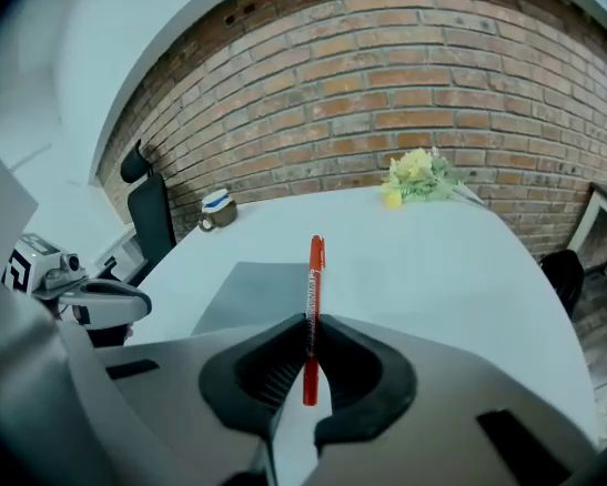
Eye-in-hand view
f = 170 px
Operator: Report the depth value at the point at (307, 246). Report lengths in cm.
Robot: 28.9 cm
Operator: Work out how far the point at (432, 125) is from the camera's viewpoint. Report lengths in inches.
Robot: 12.8 in
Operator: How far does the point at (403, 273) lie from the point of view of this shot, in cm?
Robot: 19.1 cm
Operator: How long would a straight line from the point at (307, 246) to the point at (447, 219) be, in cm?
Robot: 25.4 cm
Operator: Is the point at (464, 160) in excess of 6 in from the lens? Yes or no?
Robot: Yes
